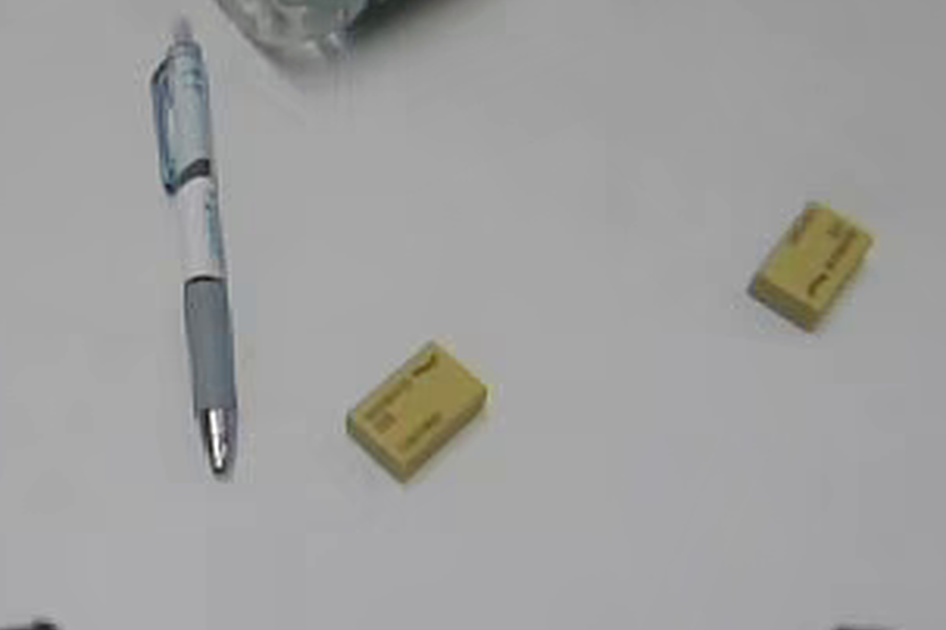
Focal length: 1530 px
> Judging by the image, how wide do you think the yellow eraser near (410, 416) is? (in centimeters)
2.3 centimeters.
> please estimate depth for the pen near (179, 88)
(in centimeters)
44.1 centimeters.
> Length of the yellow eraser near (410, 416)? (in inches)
1.3 inches.
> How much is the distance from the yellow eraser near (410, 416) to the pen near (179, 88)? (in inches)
4.9 inches.
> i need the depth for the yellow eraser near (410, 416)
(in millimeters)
390 millimeters.
